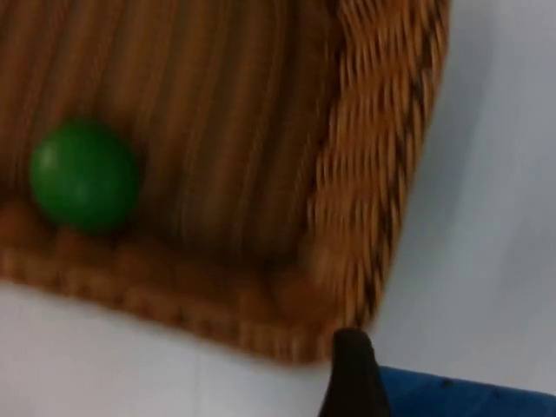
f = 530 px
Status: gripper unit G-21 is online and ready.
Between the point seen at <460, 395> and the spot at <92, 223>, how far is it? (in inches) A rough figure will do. My estimate is 6in.
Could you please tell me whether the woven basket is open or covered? The basket is open, with its inside in view.
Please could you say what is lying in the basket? A round green object
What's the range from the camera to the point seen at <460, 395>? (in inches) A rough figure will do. 4in or so.
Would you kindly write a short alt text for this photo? A blurry view of a round green object in a brown woven basket on a white surface.
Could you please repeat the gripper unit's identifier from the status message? G-21
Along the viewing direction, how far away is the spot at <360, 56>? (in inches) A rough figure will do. Maybe 10in.
